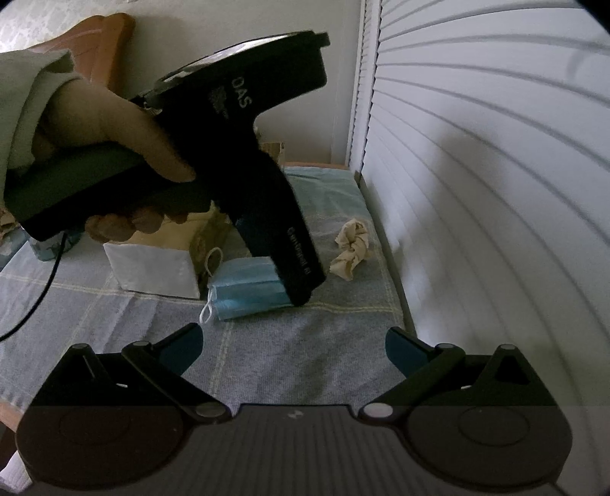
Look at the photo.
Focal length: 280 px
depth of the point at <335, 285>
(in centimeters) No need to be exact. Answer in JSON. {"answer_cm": 27}
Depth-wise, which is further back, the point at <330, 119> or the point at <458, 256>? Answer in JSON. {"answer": "point at <330, 119>"}
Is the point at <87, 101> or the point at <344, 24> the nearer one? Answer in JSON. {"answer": "point at <87, 101>"}
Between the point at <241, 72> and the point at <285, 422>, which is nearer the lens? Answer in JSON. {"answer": "point at <285, 422>"}
